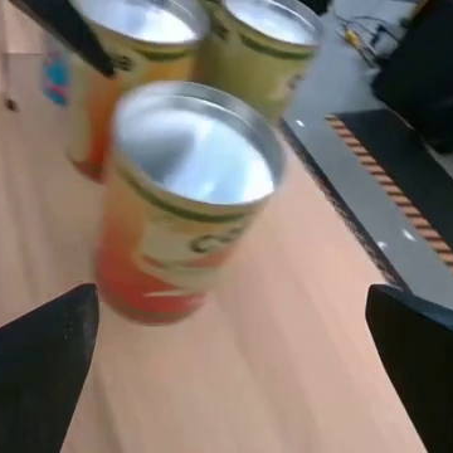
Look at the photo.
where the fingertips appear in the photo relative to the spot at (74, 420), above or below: above
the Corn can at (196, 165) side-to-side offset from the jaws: 0.013 metres left
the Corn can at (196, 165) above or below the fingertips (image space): above
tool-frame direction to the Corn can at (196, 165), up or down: up
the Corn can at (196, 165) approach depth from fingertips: 0.062 metres
